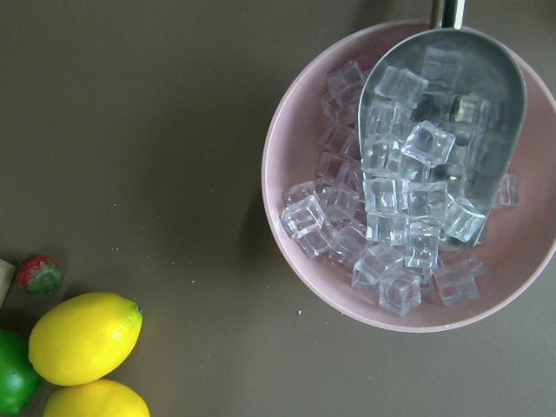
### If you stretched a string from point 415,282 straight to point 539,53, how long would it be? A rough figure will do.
Best guess: 24 cm.

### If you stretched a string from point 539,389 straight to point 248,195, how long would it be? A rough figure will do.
Best guess: 31 cm.

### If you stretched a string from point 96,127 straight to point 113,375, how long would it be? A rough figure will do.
Best guess: 22 cm.

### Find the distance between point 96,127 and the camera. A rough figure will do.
Depth: 36 cm.

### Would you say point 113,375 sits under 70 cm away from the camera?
yes

